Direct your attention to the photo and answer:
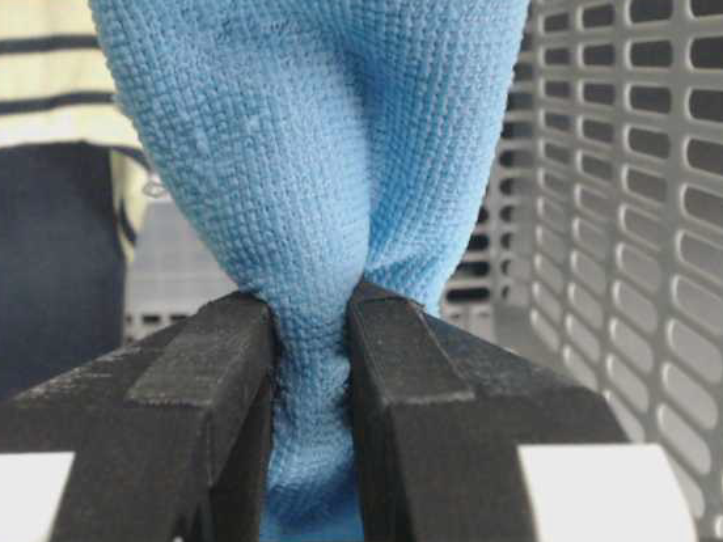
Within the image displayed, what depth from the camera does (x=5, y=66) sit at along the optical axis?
255mm

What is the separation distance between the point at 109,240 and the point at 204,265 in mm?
38

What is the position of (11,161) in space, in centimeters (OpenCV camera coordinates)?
(-12.2, -3.8, 28.5)

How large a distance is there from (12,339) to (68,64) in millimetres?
104

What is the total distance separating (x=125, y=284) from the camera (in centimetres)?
30.3

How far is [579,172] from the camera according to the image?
0.993 ft

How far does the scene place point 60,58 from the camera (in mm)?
259

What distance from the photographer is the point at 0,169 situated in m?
0.285

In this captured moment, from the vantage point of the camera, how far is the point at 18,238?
29.1 cm

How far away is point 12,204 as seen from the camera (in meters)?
0.288

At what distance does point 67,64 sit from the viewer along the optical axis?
26.0cm

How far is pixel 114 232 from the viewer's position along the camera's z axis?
0.974ft

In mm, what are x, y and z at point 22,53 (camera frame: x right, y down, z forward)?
(-106, -68, 255)

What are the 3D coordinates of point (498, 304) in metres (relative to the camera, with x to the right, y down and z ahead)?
(0.057, 0.014, 0.349)
